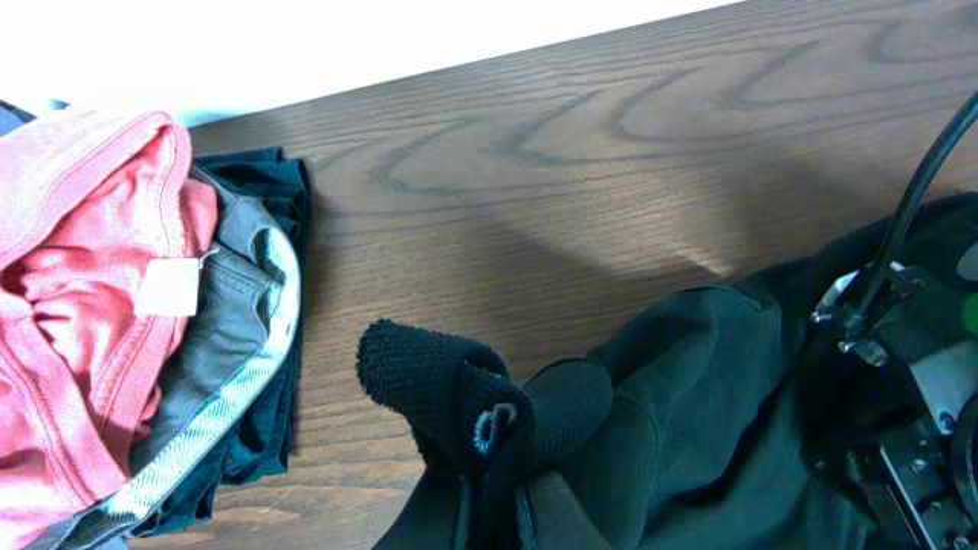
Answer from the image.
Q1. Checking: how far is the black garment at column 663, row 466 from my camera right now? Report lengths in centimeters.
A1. Its depth is about 28.8 centimeters.

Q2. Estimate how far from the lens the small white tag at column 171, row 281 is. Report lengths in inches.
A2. Its depth is about 11.0 inches.

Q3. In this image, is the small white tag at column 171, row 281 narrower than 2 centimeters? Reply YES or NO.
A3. NO.

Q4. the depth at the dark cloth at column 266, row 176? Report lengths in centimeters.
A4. Estimated at 39.8 centimeters.

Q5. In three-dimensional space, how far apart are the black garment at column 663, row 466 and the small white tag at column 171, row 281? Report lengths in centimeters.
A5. 30.1 centimeters

